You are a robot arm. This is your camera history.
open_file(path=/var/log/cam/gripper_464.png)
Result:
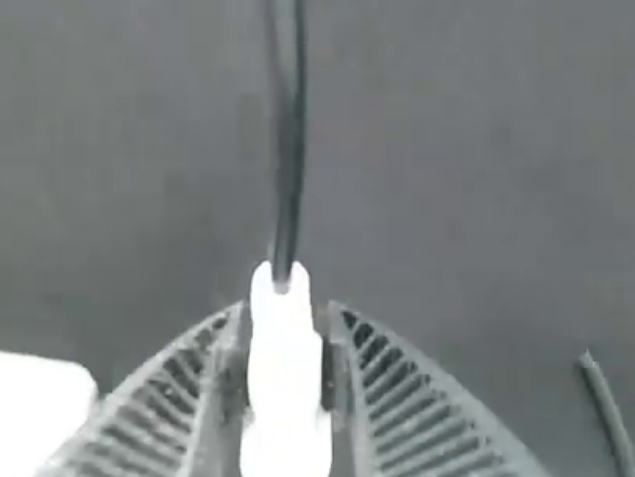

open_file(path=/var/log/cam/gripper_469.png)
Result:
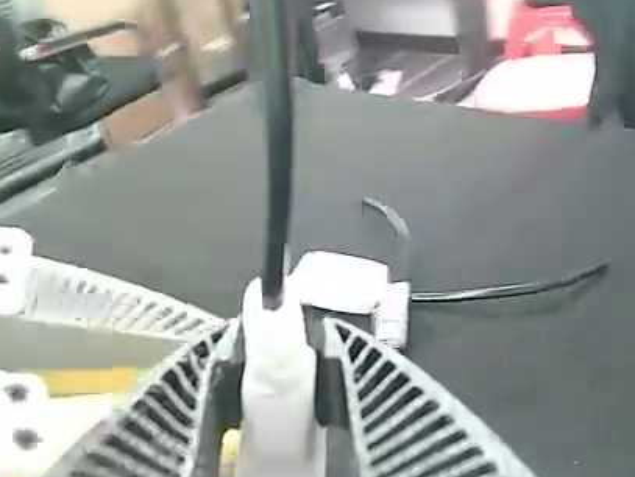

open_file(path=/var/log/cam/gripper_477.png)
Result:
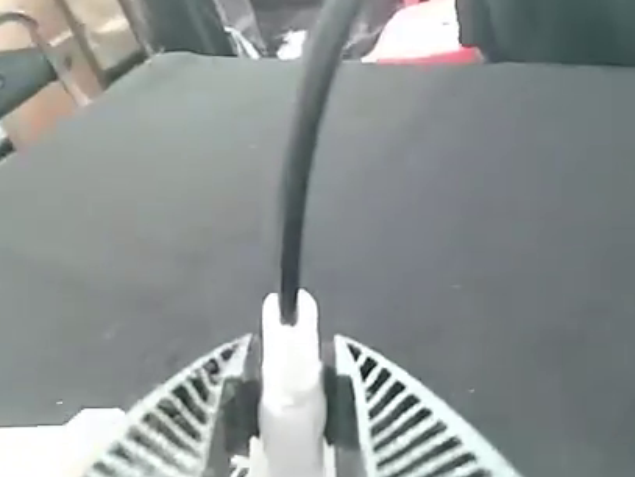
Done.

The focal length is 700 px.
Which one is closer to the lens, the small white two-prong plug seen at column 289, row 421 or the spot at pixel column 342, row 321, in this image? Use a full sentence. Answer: Between the small white two-prong plug seen at column 289, row 421 and the spot at pixel column 342, row 321, the one more in the foreground is the small white two-prong plug seen at column 289, row 421.
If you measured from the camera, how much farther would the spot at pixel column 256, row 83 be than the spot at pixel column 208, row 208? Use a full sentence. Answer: The spot at pixel column 256, row 83 sits deeper in the scene than the spot at pixel column 208, row 208, by 0.115 meters.
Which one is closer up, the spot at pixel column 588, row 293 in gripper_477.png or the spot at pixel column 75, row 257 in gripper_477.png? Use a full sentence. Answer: The nearer to the camera, of the spot at pixel column 588, row 293 in gripper_477.png and the spot at pixel column 75, row 257 in gripper_477.png, is the spot at pixel column 588, row 293 in gripper_477.png.
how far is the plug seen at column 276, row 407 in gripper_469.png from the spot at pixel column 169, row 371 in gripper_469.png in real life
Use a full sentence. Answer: distance from the spot at pixel column 169, row 371 in gripper_469.png to the plug seen at column 276, row 407 in gripper_469.png is roughly 0.020 meters
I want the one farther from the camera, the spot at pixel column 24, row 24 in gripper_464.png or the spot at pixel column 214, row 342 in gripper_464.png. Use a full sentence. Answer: As for the spot at pixel column 24, row 24 in gripper_464.png and the spot at pixel column 214, row 342 in gripper_464.png, the farther away is the spot at pixel column 24, row 24 in gripper_464.png.
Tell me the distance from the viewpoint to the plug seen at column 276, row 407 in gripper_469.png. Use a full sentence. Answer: The plug seen at column 276, row 407 in gripper_469.png is at a depth of 0.120 meters.
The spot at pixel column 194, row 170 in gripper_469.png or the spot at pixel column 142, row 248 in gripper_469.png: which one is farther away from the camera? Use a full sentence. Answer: Between the spot at pixel column 194, row 170 in gripper_469.png and the spot at pixel column 142, row 248 in gripper_469.png, the one lying at greater depth is the spot at pixel column 194, row 170 in gripper_469.png.
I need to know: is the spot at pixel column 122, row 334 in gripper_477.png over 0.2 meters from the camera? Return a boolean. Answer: true
